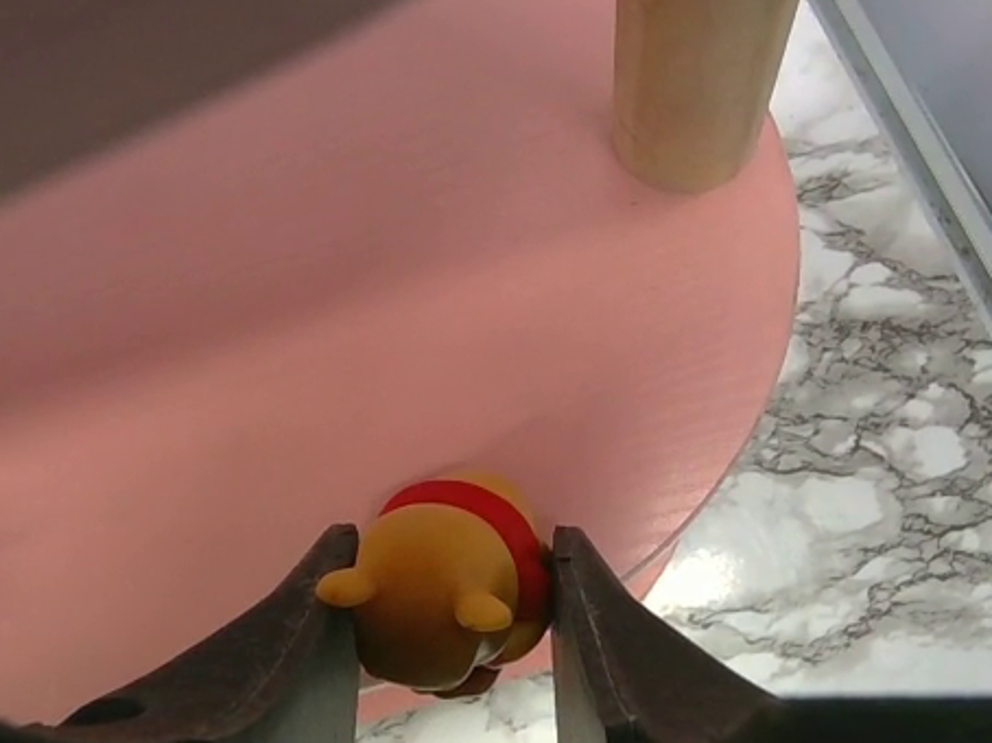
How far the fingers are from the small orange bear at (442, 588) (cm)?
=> Around 3.1 cm
